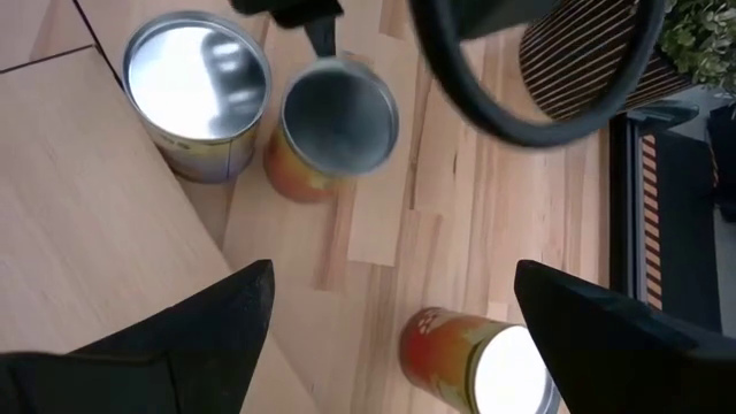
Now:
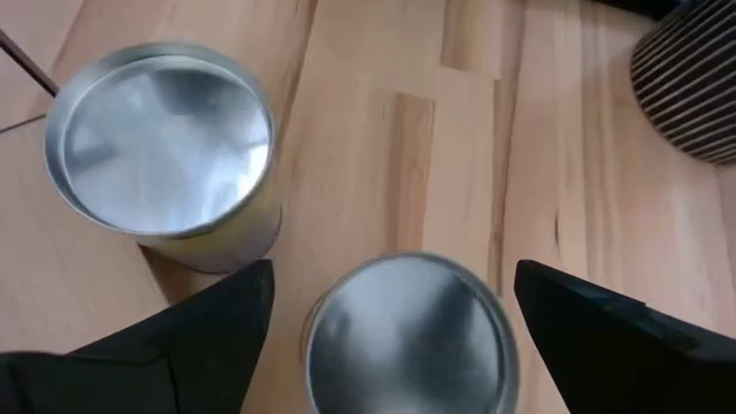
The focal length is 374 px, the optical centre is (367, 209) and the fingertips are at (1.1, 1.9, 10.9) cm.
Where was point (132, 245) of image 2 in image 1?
[152, 145]
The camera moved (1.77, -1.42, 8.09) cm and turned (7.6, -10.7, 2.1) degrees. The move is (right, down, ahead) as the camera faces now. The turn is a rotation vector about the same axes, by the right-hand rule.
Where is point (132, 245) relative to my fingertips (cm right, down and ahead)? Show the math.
Same point in image 1: (152, 145)
Lens distortion: small
With the camera's turn undone = (152, 145) rotated by (-7.6, 10.7, -2.1) degrees = (238, 204)
Disparity in x = 238 − 132 = 106 px
Pixels from centre = 238 − 367 = -129 px
Depth = (focal length × move right − pixels from centre × move ahead) ÷ disparity = (374 × 1.77 − (-129) × 8.09) ÷ 106 = (661.98 − (-1043.61)) ÷ 106 = 1705.59 ÷ 106 = 16.1 cm
Right of the camera ≈ -10.3 cm
Down from the camera ≈ 1.6 cm
From the fingertips = (right, down, depth) − fingertips = (-10.3, 1.6, 16.1) − (1.1, 1.9, 10.9) = (-11.4, -0.3, 5.2) cm
Between the fingers? no
